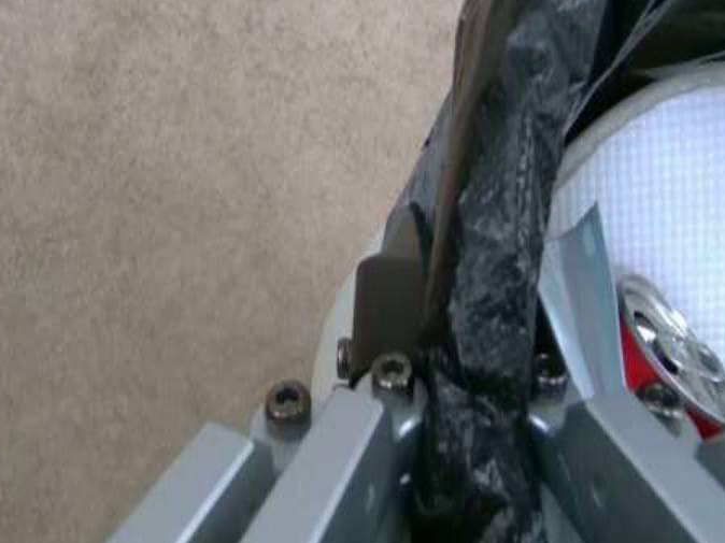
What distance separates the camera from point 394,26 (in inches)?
21.89

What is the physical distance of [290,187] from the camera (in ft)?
1.493

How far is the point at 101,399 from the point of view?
1.174 ft

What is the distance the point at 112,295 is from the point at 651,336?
0.338 meters

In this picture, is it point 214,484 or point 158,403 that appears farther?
point 158,403

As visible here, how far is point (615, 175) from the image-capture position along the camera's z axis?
193mm

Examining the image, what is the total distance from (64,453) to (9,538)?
4.3 centimetres

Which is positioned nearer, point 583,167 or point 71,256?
point 583,167

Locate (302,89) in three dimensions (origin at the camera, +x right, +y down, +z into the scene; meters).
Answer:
(-0.055, -0.126, 0.487)

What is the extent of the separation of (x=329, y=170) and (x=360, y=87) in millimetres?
82

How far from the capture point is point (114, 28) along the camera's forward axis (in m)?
0.429

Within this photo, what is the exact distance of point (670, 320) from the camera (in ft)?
0.610

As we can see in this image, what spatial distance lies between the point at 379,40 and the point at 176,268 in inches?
10.85

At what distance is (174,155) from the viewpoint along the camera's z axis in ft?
1.382

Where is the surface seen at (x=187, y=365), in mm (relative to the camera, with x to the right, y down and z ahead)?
(-124, 50, 385)

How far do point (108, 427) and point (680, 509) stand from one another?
0.360 meters

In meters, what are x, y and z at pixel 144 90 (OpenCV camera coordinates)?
(-0.174, -0.109, 0.426)

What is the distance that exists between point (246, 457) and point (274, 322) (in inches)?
13.43

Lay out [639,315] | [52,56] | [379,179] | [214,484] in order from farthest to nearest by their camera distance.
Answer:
[379,179] > [52,56] > [639,315] > [214,484]

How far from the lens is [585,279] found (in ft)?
0.597

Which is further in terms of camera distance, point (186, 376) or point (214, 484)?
point (186, 376)

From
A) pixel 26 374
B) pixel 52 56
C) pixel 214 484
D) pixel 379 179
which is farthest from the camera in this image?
pixel 379 179

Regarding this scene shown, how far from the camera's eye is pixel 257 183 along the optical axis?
0.443 metres
